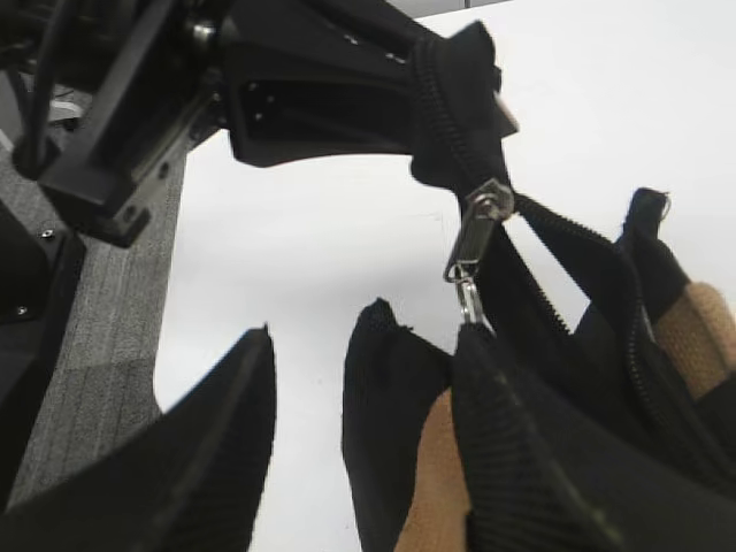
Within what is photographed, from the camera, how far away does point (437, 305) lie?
0.362 metres

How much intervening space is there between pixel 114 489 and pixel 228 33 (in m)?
0.107

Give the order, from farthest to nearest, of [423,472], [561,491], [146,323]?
1. [146,323]
2. [423,472]
3. [561,491]

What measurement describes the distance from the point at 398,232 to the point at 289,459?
16.9cm

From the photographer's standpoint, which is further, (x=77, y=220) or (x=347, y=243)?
(x=347, y=243)

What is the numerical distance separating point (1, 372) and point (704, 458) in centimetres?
40.5

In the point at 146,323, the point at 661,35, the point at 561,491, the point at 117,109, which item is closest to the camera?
the point at 561,491

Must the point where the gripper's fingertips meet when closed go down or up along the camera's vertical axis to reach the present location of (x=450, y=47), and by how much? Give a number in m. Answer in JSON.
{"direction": "up", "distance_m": 0.071}

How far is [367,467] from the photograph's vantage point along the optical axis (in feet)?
0.652

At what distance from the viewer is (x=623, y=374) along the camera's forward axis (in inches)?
5.25

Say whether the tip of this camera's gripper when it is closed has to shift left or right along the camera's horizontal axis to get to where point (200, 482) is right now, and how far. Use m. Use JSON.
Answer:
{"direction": "left", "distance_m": 0.020}

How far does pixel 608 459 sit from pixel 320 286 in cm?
32.4

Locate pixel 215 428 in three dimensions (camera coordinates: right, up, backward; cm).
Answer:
(-2.2, -2.4, -8.0)

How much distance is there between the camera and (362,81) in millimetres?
137

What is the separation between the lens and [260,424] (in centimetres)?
10.5

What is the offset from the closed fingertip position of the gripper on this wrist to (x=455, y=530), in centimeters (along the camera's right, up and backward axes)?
(2.2, -4.3, -2.1)

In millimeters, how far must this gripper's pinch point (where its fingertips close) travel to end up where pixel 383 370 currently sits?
45

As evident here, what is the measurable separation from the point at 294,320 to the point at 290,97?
0.783 ft

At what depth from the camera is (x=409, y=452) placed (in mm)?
160

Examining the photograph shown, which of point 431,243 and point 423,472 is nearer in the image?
point 423,472

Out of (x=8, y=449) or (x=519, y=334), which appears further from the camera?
(x=8, y=449)

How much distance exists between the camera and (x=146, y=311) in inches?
54.59

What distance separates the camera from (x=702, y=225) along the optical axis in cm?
35.5

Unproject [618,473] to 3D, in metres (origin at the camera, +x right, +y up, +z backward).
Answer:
(0.030, -0.027, -0.070)

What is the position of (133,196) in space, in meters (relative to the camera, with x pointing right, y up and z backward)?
(-0.055, 0.014, -0.132)

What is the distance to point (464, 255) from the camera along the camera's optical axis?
129 millimetres

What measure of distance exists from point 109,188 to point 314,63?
0.182 feet
